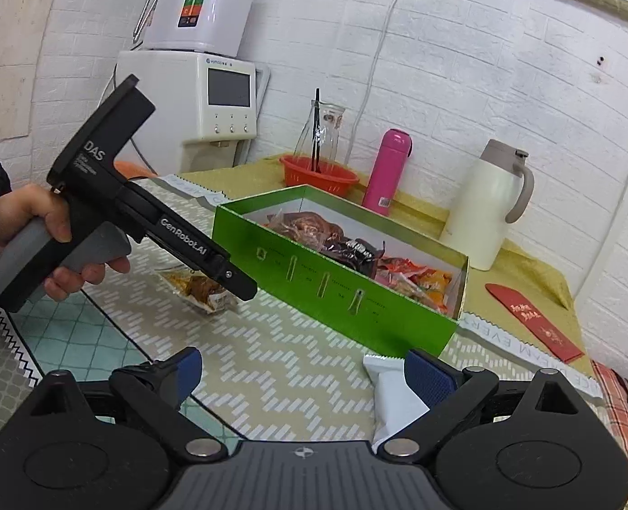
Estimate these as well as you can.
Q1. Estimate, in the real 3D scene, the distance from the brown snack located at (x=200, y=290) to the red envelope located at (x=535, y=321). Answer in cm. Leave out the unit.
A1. 53.1

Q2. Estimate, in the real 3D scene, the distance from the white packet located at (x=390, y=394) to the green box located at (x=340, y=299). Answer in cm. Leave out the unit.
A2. 10.9

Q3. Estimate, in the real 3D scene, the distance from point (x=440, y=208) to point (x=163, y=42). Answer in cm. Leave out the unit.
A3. 86.4

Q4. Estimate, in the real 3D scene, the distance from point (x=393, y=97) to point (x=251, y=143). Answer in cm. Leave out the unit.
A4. 43.8

